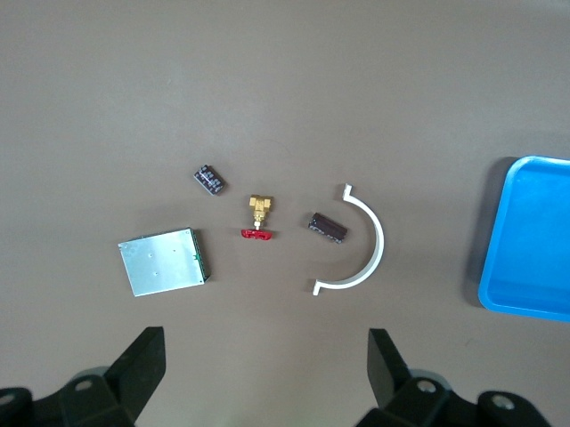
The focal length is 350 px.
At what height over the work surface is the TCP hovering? about 0.440 metres
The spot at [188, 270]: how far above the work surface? about 0.038 metres
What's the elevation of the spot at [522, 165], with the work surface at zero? about 0.034 metres
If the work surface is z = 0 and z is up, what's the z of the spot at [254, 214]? about 0.024 metres
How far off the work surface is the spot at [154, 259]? about 0.038 metres
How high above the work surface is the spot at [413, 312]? about 0.000 metres
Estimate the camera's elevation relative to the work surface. about 0.591 metres
